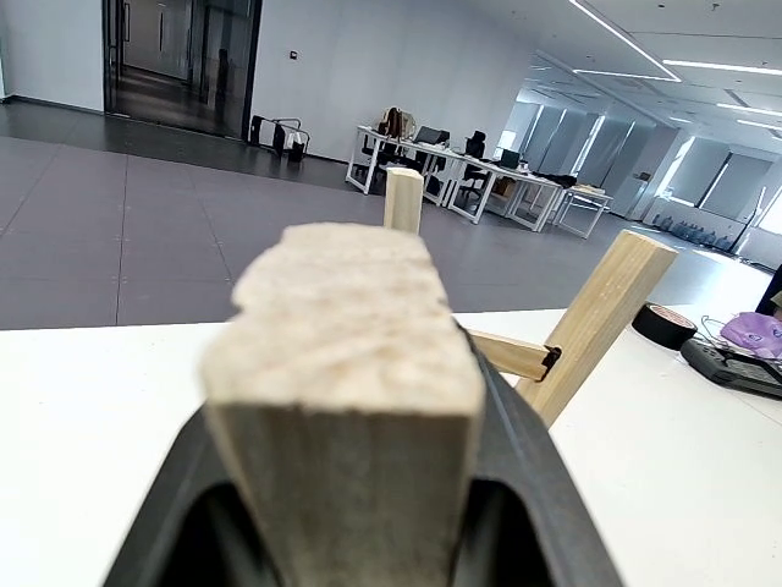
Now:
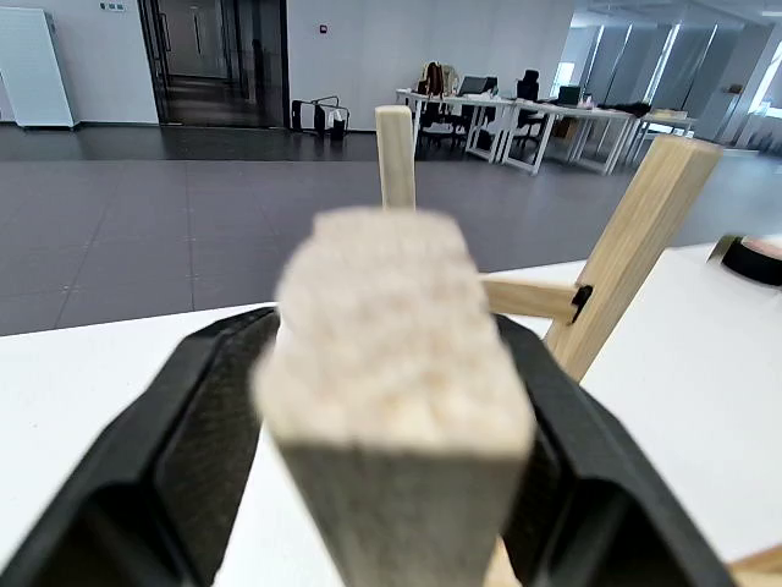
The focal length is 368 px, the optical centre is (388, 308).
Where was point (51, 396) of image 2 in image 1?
out of view
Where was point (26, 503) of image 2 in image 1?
out of view
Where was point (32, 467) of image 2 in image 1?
out of view
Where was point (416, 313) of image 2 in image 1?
moved
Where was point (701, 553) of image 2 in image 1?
on the gripper
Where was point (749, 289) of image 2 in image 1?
[650, 349]
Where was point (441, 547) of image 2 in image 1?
moved
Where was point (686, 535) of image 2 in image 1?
on the gripper
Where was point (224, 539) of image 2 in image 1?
on the gripper
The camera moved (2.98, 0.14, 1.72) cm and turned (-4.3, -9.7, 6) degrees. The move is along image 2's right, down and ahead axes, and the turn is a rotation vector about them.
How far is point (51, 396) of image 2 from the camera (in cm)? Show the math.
Same point in image 1: out of view, so can't triangulate
Depth ≈ 30.7 cm
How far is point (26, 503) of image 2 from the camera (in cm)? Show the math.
Same point in image 1: out of view, so can't triangulate
Depth ≈ 23.5 cm
